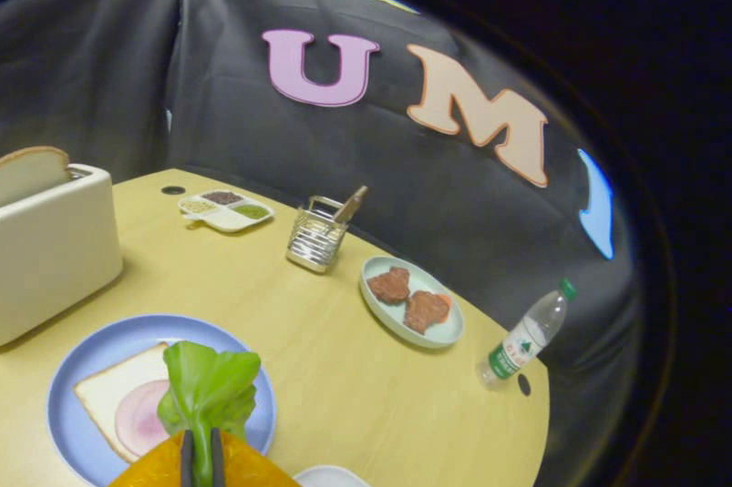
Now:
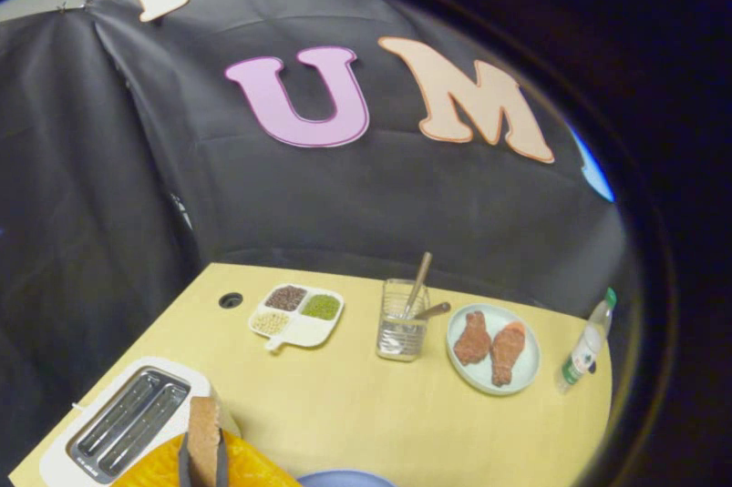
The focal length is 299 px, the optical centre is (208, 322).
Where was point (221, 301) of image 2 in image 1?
[165, 189]
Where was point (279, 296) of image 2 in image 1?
[217, 195]
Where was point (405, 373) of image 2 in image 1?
[308, 279]
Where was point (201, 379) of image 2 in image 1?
[109, 177]
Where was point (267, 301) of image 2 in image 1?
[204, 195]
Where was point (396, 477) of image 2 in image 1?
[268, 358]
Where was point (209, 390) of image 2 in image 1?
[110, 183]
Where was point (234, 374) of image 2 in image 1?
[145, 232]
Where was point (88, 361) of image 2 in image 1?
hidden
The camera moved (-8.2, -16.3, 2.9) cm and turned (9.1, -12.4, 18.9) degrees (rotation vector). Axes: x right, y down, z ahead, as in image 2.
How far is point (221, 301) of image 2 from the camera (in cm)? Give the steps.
In image 1: (165, 189)
Lens distortion: too large to triangulate
Depth by eye: about 67.1 cm
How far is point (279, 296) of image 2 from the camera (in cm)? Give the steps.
In image 1: (217, 195)
Lens distortion: too large to triangulate
Depth by eye: about 59.7 cm
